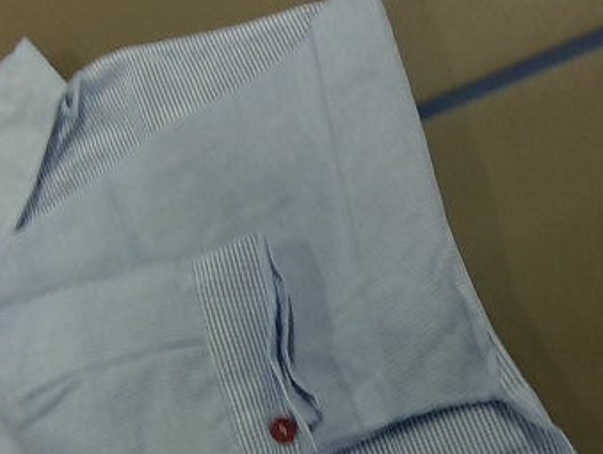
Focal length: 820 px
(1) What's the camera's distance to point column 328, row 364? Give it in centimeters. Round it.
Solution: Around 40 centimetres.
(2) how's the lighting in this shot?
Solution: it's fairly dim, with soft shadows and muted colours.
(3) distance from camera to point column 372, row 243? Give it in centimeters. Round it.
Solution: Around 41 centimetres.
(4) What distance is the cuff at column 246, row 349 from the camera at? Give it in centimeters. Round it.
Solution: Around 42 centimetres.
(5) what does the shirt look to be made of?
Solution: it looks like a light woven fabric, maybe cotton.
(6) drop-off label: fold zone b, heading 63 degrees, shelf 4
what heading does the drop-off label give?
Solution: 63 degrees
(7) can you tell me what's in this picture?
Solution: a light blue shirt with striped parts and a red button is lying on a brown surface with a dark blue line across it.
(8) How far is the cuff at column 246, row 349 located from point column 372, row 243? Give it in centimeters. Round it.
Solution: Around 8 centimetres.
